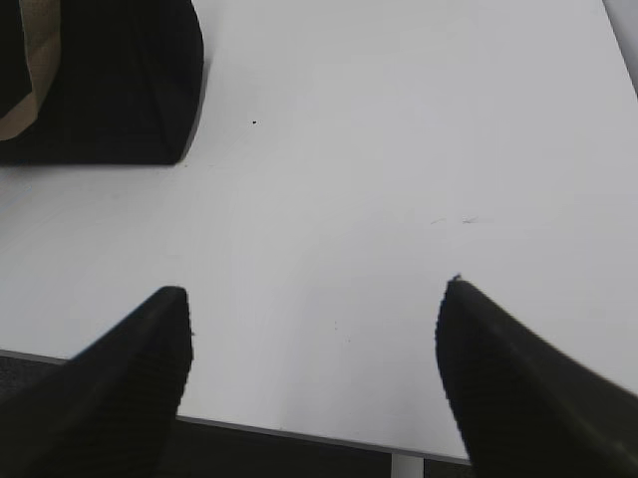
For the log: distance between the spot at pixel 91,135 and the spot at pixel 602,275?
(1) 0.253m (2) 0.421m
(2)

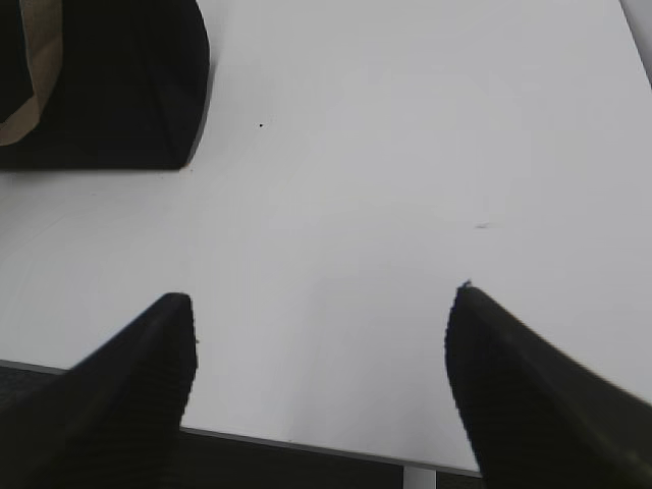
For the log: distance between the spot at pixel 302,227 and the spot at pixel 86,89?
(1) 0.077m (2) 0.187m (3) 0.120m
(2)

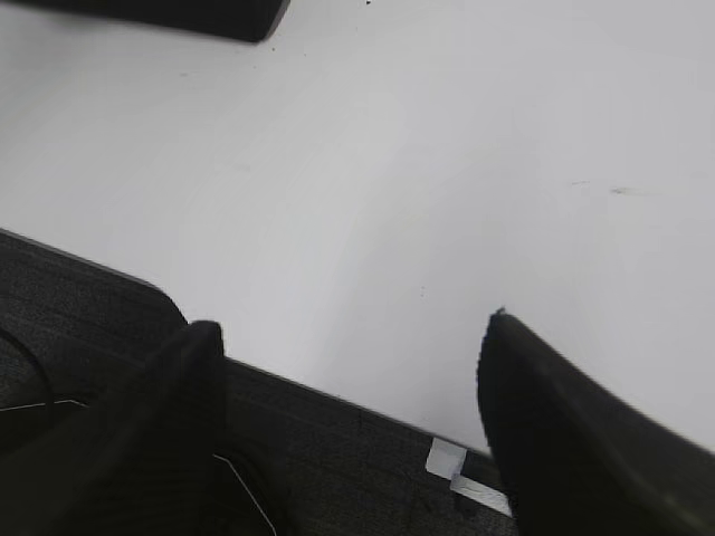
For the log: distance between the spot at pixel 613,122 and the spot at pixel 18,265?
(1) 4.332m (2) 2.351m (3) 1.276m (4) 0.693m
(3)

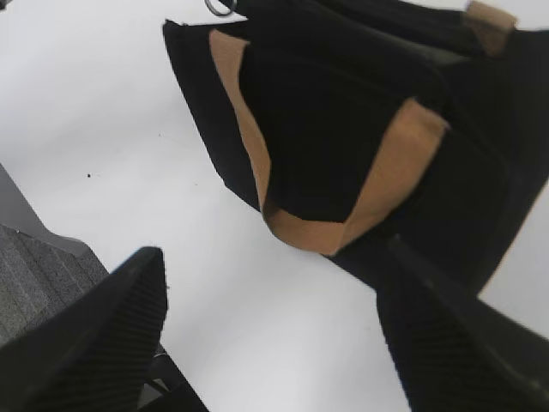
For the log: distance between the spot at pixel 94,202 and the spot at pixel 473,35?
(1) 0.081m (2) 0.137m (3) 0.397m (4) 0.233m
(3)

